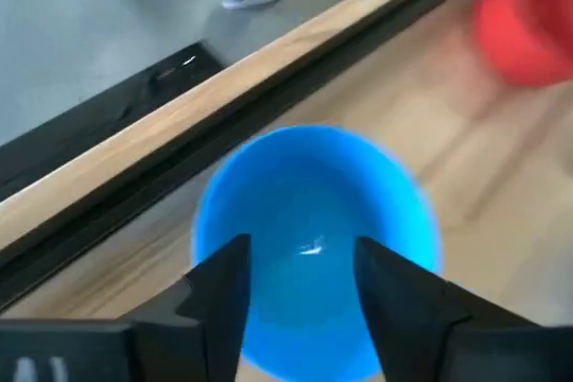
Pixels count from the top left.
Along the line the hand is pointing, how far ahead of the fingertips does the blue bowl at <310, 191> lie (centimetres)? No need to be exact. roughly 7 cm
